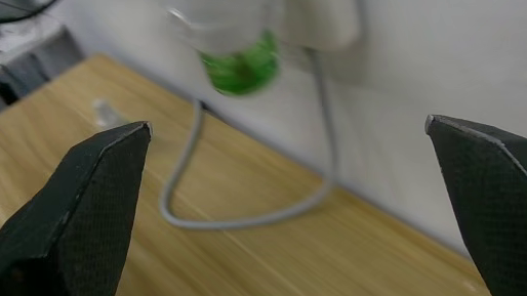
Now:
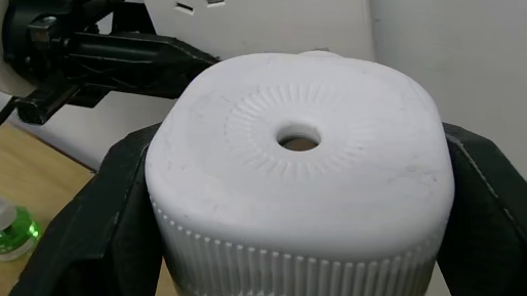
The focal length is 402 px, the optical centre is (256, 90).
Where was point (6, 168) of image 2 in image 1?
[122, 97]
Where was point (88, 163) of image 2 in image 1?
[186, 96]
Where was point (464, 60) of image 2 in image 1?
out of view
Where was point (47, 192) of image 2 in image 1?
[151, 115]
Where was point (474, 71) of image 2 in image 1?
out of view
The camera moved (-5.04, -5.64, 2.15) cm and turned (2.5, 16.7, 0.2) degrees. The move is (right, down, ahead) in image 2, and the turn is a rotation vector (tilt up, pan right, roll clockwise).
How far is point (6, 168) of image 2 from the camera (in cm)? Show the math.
Same point in image 1: (122, 97)
Lens distortion: small
Corrected for the turn = (122, 97) rotated by (-2.5, -16.7, -0.2) degrees = (-27, 118)
Parallax in y = 118 - 168 = -50 px
Pixels from centre = 118 - 90 = 28 px
Depth = (focal length * move down - pixels from centre * move ahead) / parallax = (402 * (-5.64) - 28 * 2.15) / (-50) = (-2267.28 - 60.2) / (-50) = -2327.48 / (-50) = 46.5 cm
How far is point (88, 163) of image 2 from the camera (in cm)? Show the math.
Same point in image 1: (186, 96)
Lens distortion: small
Corrected for the turn = (186, 96) rotated by (-2.5, -16.7, -0.2) degrees = (55, 116)
Parallax in y = 116 - 163 = -47 px
Pixels from centre = 116 - 90 = 26 px
Depth = (focal length * move down - pixels from centre * move ahead) / parallax = (402 * (-5.64) - 26 * 2.15) / (-47) = (-2267.28 - 55.9) / (-47) = -2323.18 / (-47) = 49.4 cm
